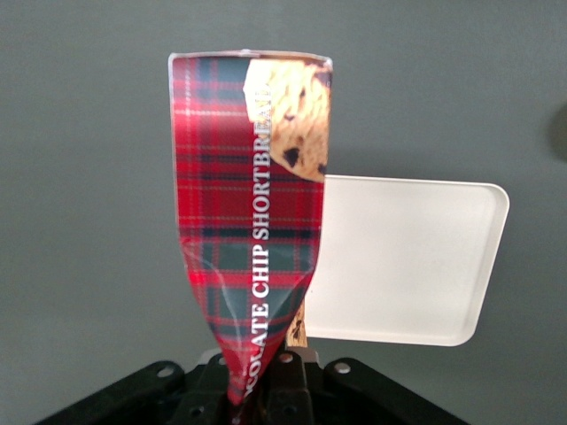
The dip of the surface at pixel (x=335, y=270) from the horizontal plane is 0 deg.
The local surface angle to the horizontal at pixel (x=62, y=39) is 0 deg.
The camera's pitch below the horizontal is 70 deg.
